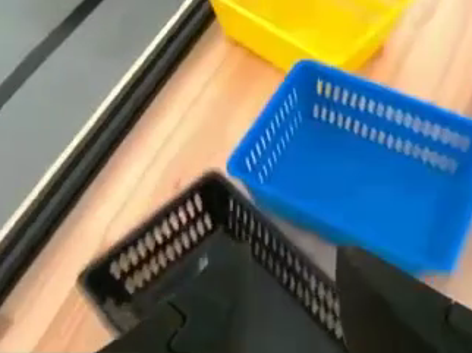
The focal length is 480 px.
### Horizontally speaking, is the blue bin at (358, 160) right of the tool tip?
yep

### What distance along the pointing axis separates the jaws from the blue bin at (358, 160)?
around 25.9 centimeters

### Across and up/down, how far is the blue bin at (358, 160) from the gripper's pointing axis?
right 7.1 centimeters, down 5.2 centimeters

